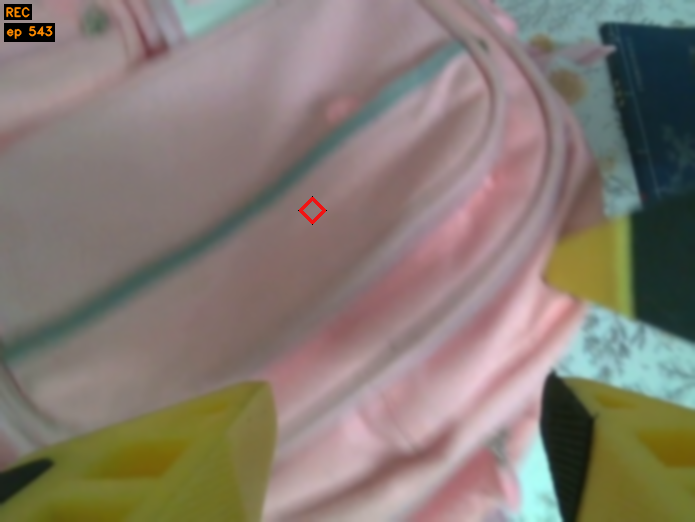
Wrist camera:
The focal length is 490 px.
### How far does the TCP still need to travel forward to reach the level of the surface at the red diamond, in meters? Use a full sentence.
The fingertips would draw even with the surface at the red diamond after a forward move of 0.102 m.

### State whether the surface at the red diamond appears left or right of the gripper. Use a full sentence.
With the gripper as reference, the surface at the red diamond sits to the left.

